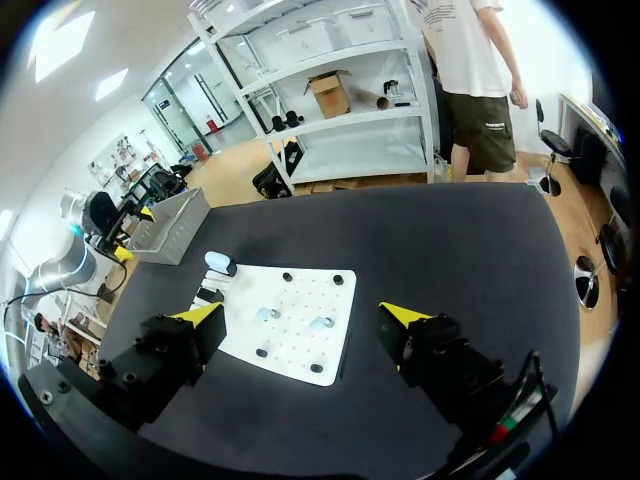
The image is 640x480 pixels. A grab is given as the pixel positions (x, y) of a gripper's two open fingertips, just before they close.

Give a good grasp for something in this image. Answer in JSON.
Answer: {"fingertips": [[261, 364], [266, 343]]}

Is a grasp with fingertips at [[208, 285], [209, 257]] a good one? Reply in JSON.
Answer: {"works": false, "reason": "slips"}

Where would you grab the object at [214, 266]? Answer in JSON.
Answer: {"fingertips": [[216, 281], [231, 253]]}

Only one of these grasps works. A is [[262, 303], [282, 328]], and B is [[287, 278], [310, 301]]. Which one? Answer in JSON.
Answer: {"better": "A", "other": "misses"}

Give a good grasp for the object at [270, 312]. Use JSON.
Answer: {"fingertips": [[255, 328], [287, 302]]}

